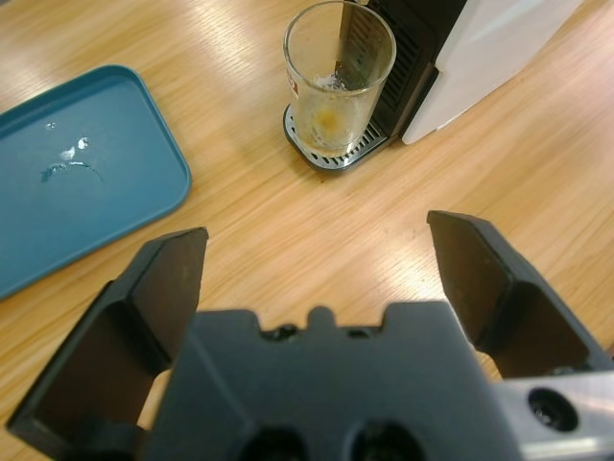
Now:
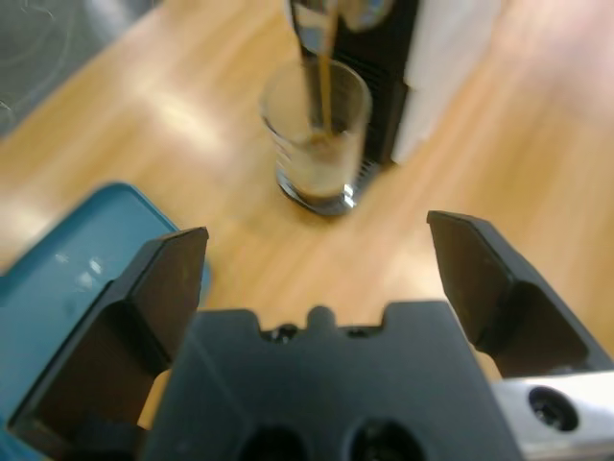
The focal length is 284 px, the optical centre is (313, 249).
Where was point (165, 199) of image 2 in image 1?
[168, 102]
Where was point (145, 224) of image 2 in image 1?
[141, 120]
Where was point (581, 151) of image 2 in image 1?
[578, 190]
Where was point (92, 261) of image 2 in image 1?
[81, 142]
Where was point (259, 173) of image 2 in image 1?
[269, 107]
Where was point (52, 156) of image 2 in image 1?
[67, 22]
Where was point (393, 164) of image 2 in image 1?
[401, 143]
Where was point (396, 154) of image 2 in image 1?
[408, 134]
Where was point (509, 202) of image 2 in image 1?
[493, 215]
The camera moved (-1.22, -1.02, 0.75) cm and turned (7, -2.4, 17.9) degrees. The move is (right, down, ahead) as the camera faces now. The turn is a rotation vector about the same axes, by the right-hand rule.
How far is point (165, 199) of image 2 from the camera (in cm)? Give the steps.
Match in image 1: (168, 102)
Lens distortion: small
With the camera's turn undone = (168, 102) rotated by (-7, 2.4, -17.9) degrees = (158, 191)
Parallax in y = 191 - 199 = -8 px, too small to triangulate
Estimated depth ≈ 29.7 cm
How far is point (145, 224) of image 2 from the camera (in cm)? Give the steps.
Match in image 1: (141, 120)
Lens distortion: small
With the camera's turn undone = (141, 120) rotated by (-7, 2.4, -17.9) degrees = (138, 215)
Parallax in y = 215 - 224 = -9 px, too small to triangulate
Estimated depth ≈ 28.8 cm
